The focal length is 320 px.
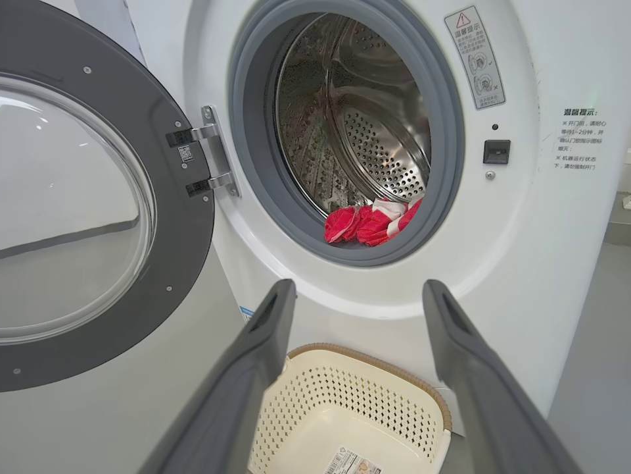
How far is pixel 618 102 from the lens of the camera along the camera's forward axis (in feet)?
0.633

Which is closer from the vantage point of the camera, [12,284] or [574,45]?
[574,45]

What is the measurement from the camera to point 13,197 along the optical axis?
35.8 cm

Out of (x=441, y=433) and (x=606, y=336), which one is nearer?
(x=441, y=433)

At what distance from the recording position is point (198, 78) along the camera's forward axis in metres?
0.460

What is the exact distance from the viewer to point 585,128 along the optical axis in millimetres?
211

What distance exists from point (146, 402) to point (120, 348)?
10.94 inches

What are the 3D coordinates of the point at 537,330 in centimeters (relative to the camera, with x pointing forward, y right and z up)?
(30.7, 22.7, -9.7)

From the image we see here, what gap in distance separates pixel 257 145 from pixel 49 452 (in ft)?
2.258

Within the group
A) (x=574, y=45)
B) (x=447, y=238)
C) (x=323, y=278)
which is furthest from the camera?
(x=323, y=278)

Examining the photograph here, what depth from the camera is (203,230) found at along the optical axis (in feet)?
1.670

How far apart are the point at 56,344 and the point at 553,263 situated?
0.579 meters

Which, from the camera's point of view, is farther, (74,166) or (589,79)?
(74,166)

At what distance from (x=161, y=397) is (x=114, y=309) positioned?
1.059ft

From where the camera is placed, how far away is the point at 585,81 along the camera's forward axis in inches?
7.85

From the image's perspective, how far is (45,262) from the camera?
402mm

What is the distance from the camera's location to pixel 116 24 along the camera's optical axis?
18.08 inches

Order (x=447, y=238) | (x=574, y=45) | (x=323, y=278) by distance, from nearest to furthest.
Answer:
(x=574, y=45)
(x=447, y=238)
(x=323, y=278)

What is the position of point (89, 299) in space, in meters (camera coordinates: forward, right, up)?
(0.440, -0.294, -0.081)

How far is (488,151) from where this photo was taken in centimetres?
27.6

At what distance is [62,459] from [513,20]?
35.81 inches

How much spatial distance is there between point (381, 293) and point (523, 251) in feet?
0.670

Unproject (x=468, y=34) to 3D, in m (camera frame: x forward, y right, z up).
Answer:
(0.244, 0.123, 0.164)
